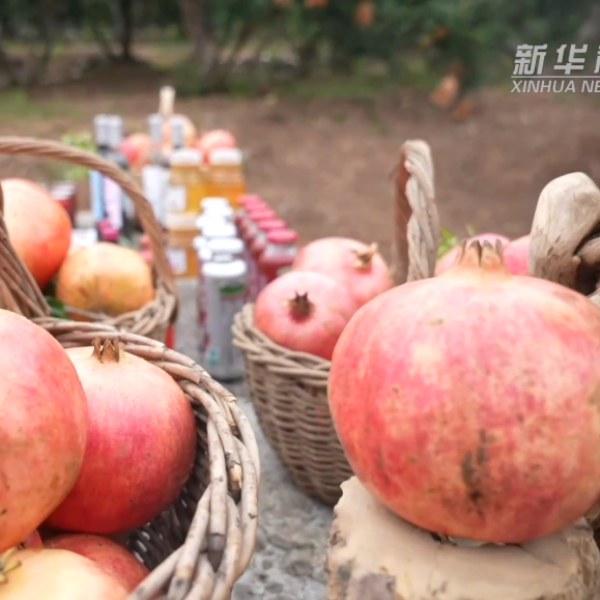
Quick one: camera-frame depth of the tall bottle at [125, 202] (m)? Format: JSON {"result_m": 1.85}
